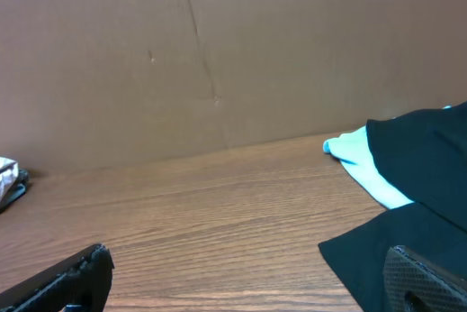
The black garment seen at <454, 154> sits 0.41 m from the gripper's fingertips.
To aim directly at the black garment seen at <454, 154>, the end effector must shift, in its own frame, down.
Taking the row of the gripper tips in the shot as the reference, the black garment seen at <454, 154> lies above it.
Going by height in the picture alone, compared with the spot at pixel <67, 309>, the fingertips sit higher.
